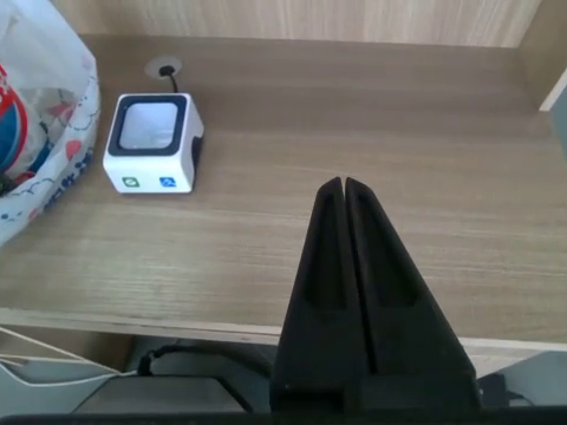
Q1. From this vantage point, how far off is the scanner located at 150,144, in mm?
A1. About 447 millimeters from the camera.

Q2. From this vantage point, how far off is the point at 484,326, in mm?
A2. About 352 millimeters from the camera.

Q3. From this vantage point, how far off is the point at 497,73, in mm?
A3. About 539 millimeters from the camera.

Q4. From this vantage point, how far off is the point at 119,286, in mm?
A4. About 399 millimeters from the camera.

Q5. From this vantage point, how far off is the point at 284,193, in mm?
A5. About 449 millimeters from the camera.

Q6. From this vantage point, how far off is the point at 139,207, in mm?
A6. About 452 millimeters from the camera.

